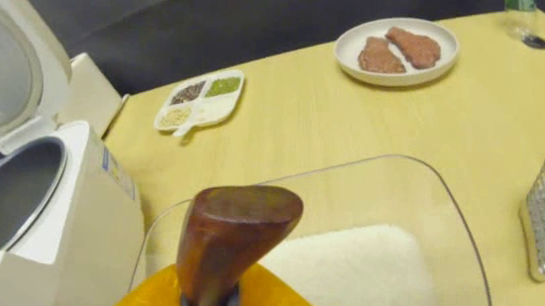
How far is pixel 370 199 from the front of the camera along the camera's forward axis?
0.307 metres

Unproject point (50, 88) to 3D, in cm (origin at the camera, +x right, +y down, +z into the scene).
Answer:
(-23.4, -7.7, 27.3)

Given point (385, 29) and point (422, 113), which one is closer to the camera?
point (422, 113)

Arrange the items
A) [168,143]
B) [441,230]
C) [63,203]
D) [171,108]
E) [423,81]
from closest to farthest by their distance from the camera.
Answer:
[63,203], [441,230], [423,81], [168,143], [171,108]

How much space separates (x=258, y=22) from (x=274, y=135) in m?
0.354

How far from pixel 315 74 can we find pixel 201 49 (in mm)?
306

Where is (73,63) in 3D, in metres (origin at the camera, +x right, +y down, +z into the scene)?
(-0.395, -0.205, 0.529)

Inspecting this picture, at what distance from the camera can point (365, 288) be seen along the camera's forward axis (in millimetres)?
235

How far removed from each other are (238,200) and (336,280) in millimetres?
208

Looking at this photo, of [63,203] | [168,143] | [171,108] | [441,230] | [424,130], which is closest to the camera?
[63,203]

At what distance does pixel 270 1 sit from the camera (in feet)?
1.976

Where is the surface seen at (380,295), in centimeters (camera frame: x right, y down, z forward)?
(9.3, 13.0, 22.5)

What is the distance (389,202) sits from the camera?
296 mm

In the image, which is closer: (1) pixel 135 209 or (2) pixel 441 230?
(2) pixel 441 230

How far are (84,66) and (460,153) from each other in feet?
2.167

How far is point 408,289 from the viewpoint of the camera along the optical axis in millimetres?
221

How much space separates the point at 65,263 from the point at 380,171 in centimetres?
30.3

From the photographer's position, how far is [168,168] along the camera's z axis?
17.67 inches

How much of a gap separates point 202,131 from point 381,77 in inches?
11.34

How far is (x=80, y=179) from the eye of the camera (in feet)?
0.734

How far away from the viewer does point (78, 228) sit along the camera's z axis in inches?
7.72

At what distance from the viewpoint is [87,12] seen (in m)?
0.581

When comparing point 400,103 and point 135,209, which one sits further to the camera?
point 400,103
